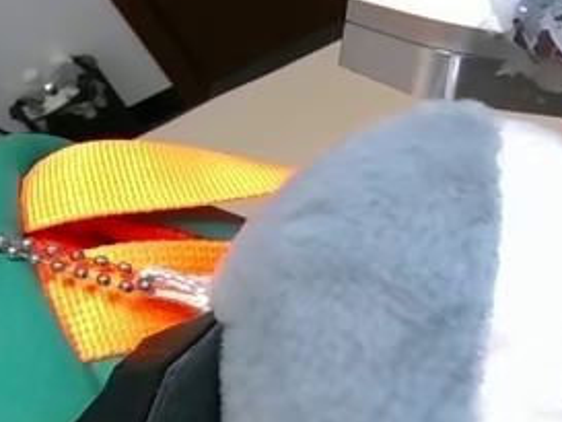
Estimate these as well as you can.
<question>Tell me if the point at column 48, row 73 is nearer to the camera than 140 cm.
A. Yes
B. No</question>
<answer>B. No</answer>
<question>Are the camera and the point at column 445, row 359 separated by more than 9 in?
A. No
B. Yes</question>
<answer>A. No</answer>
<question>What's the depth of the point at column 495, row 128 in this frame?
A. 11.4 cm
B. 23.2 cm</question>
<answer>A. 11.4 cm</answer>
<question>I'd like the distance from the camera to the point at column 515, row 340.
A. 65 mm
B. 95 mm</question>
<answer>B. 95 mm</answer>
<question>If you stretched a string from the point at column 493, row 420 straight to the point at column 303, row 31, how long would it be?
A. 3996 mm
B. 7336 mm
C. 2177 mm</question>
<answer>C. 2177 mm</answer>
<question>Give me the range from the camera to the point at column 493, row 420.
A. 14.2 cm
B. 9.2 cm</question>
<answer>B. 9.2 cm</answer>
